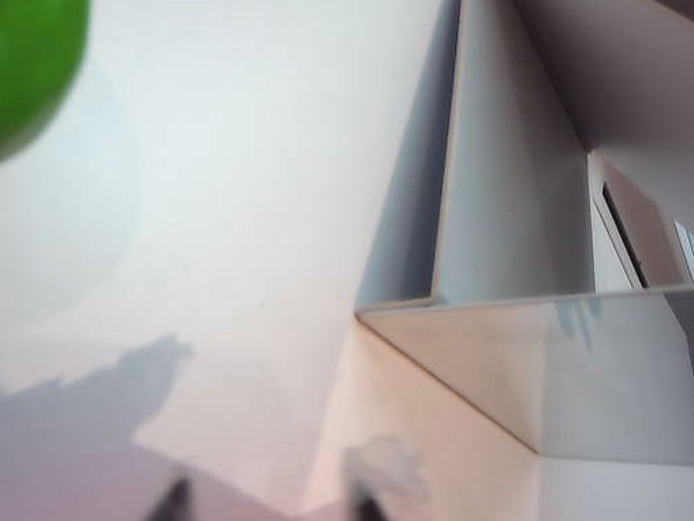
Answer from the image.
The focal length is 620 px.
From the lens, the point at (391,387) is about 0.237 m away.
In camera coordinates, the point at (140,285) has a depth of 0.150 m.
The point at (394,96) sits 0.245 m from the camera.
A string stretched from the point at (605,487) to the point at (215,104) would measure 0.410 m.
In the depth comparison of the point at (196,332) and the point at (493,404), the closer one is the point at (196,332).
